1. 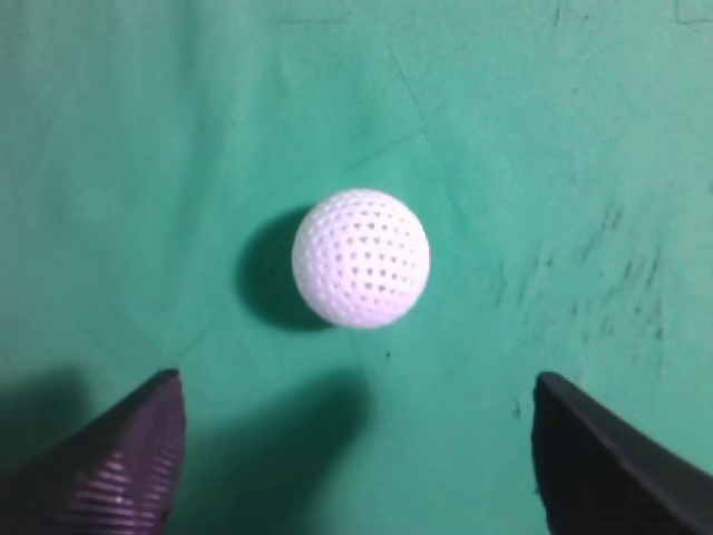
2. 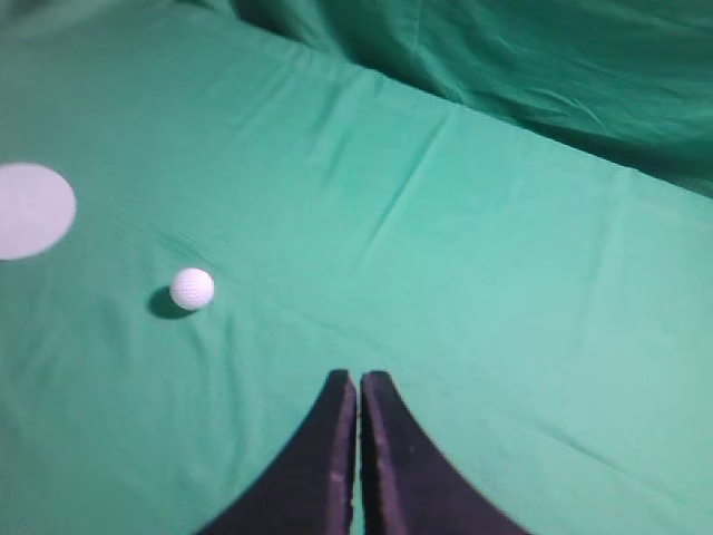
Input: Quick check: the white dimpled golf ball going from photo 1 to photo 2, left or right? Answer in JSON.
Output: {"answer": "left"}
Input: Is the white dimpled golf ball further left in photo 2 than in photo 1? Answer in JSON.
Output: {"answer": "yes"}
